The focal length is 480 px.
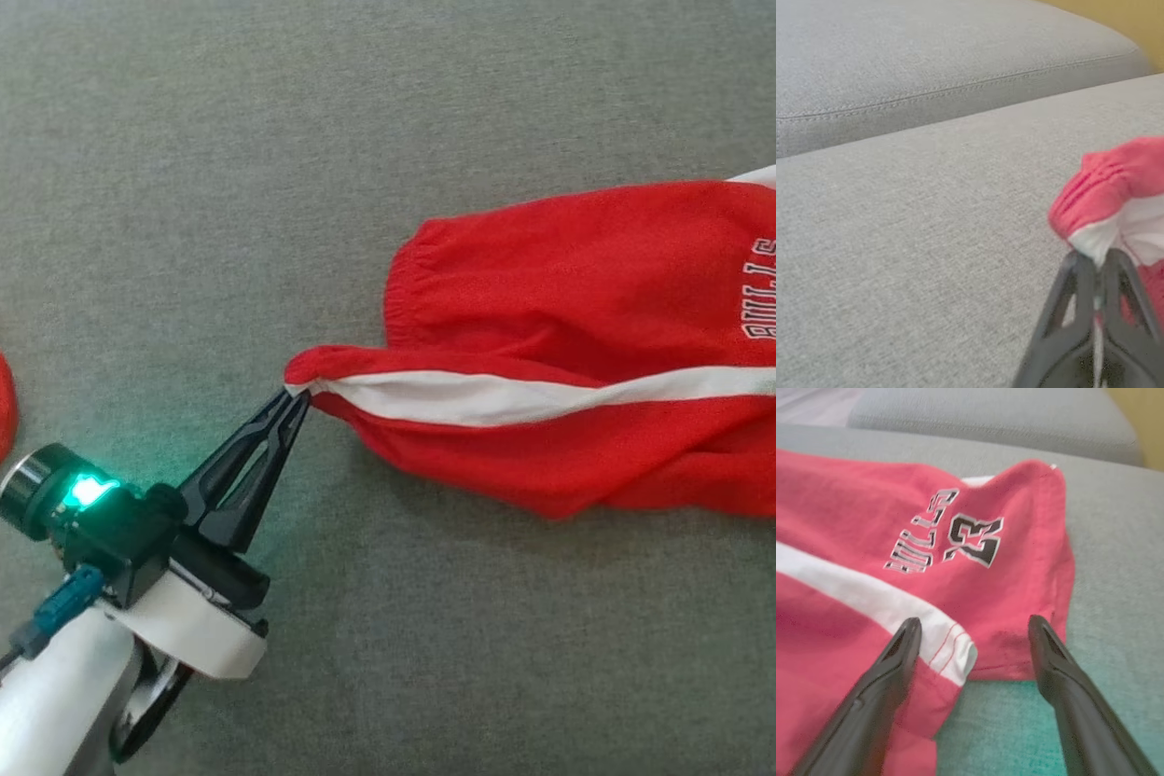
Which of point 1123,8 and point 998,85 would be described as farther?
point 1123,8

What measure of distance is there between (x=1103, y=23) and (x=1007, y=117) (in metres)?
0.565

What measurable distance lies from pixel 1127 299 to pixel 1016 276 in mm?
107

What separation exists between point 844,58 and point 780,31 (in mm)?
129

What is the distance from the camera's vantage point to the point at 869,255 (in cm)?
21.6

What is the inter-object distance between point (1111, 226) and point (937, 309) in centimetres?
10.1

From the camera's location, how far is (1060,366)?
72 mm

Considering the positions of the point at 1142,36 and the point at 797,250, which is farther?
the point at 1142,36

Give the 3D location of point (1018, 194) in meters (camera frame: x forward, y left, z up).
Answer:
(0.246, -0.025, -0.001)

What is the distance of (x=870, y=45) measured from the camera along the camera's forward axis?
58.5 centimetres

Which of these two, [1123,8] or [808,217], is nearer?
[808,217]

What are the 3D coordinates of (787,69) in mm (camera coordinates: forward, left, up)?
(545, 175, 123)

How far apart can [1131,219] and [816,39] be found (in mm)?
569

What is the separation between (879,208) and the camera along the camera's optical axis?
9.80 inches

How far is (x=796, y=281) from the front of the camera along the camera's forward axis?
205mm

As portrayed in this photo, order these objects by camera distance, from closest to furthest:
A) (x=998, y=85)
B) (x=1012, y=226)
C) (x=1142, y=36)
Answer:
(x=1012, y=226) → (x=998, y=85) → (x=1142, y=36)

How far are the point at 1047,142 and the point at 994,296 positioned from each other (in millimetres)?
143

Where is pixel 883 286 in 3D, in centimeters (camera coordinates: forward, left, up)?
(19.6, 3.2, -3.6)

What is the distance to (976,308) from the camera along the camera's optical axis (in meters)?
0.180

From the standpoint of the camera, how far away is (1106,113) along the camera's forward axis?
344 mm

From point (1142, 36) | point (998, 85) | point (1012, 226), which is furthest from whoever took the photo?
point (1142, 36)

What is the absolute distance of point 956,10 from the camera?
0.703 metres

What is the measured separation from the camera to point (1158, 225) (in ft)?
0.341
